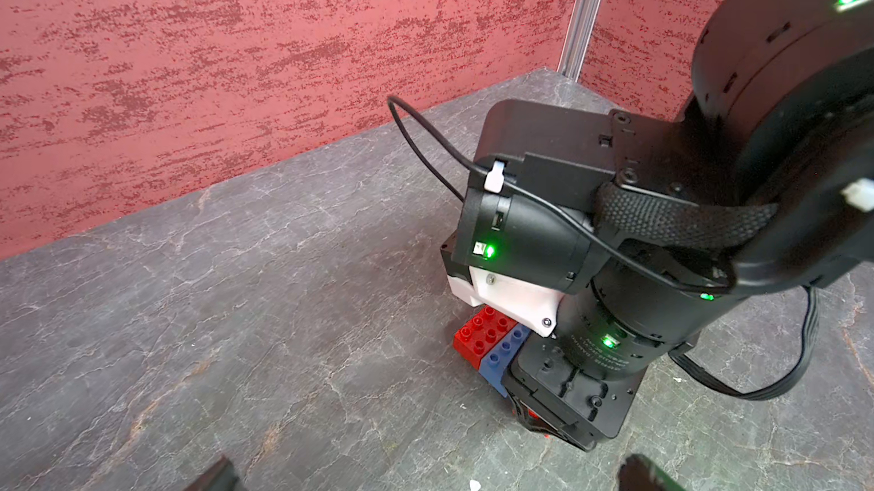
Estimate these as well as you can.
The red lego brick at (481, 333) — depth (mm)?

345 mm.

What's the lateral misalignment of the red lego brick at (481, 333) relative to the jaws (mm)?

46 mm to the right.

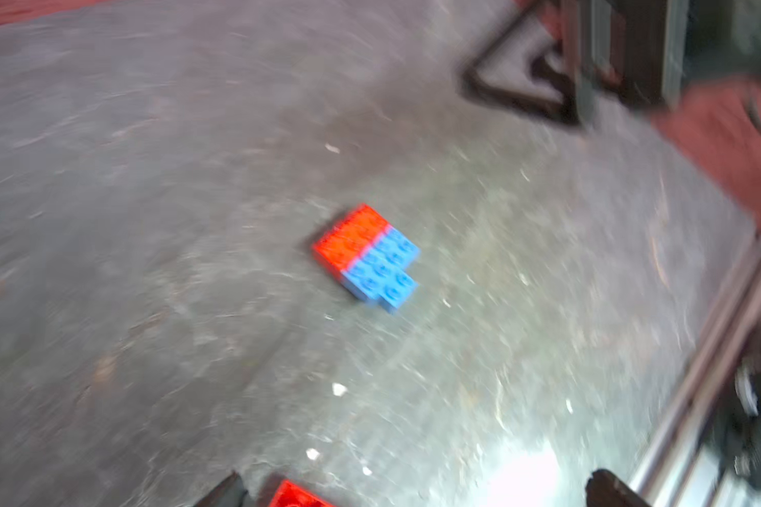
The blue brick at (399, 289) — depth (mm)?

308 mm.

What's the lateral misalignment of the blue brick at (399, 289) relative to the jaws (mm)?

17 mm to the left.

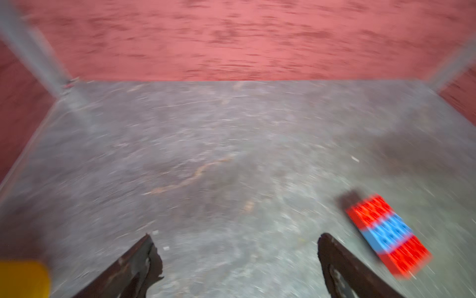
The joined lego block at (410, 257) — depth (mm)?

243 mm.

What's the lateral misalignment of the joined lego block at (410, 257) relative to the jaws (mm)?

254 mm to the right.

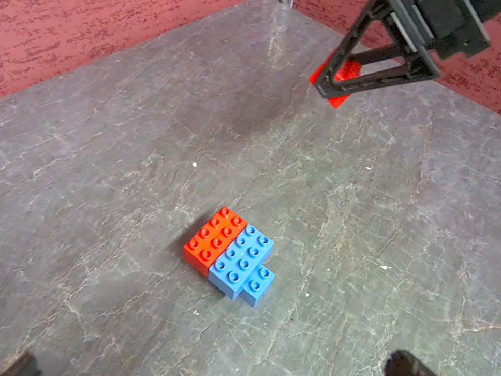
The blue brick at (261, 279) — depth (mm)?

337 mm.

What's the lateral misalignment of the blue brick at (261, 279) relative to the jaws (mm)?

45 mm to the right.

